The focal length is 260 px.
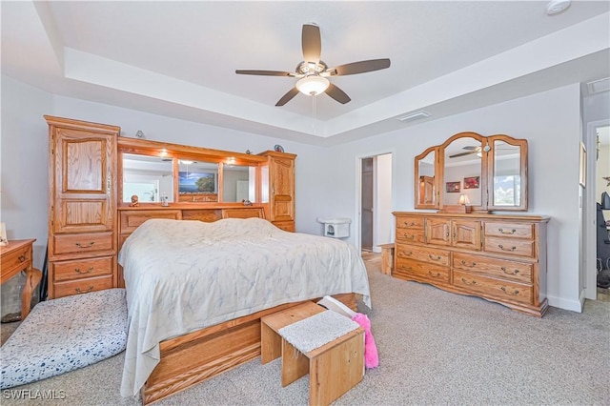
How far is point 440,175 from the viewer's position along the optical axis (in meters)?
3.83

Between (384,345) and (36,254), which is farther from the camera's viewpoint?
(36,254)

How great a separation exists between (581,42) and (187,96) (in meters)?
4.15

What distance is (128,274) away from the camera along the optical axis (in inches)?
85.4

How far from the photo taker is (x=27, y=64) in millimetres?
2441

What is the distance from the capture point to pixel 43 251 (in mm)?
2969

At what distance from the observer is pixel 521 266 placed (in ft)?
9.27

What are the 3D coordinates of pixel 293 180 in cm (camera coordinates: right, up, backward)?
(-22, 41, -466)

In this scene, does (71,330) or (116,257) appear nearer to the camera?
(71,330)

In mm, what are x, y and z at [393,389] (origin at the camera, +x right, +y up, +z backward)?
(570, -1204, -1661)

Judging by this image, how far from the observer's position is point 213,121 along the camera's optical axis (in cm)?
401

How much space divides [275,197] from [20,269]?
3.01 m

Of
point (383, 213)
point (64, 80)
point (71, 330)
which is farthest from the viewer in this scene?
point (383, 213)

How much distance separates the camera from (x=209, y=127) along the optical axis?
165 inches

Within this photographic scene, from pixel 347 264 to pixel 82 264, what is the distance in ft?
9.39

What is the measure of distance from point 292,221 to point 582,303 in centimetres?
389

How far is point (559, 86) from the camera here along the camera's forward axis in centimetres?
287

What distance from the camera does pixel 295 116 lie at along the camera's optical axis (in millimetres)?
4559

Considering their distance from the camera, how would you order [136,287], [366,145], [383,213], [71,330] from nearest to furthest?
[136,287], [71,330], [366,145], [383,213]

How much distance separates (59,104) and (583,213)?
6.58 m

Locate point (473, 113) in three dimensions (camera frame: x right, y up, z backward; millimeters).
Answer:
(2353, 1247, -3596)

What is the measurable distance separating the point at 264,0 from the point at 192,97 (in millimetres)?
1846

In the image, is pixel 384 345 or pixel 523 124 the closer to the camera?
pixel 384 345
